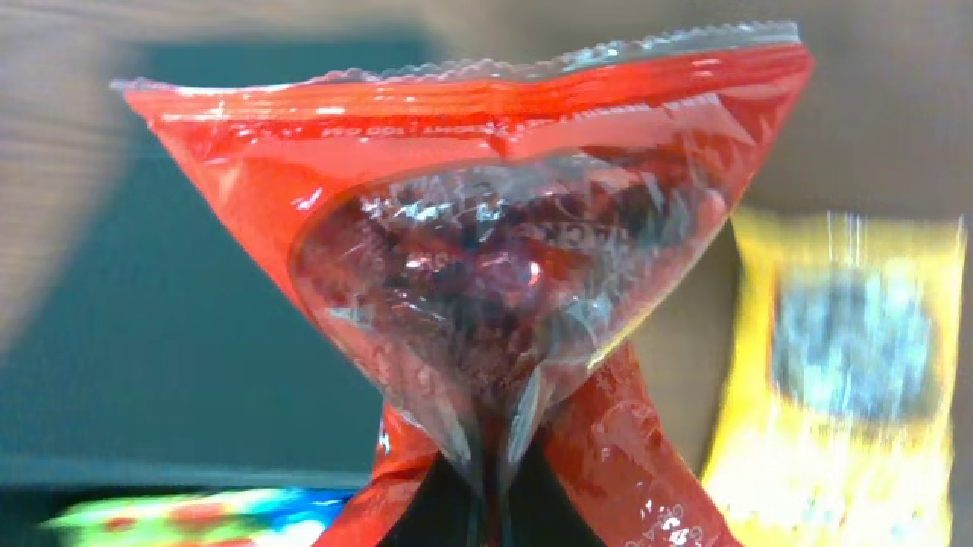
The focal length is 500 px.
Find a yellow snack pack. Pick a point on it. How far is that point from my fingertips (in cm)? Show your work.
Where the fingertips would meet: pixel (481, 452), depth ≈ 9.5 cm
Yellow snack pack: pixel (826, 476), depth ≈ 23.8 cm
Forward = object depth - fingertip depth = 23.8 - 9.5 = 14.3 cm
Right of the fingertips ≈ 16.8 cm
Down from the fingertips ≈ 6.5 cm
Straight-line distance = sqrt(forward^2 + right^2 + down^2) = sqrt(14.3^2 + 16.8^2 + 6.5^2) = 23.0 cm
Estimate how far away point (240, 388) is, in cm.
22.7
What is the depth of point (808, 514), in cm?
23.9
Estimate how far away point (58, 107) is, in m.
0.337
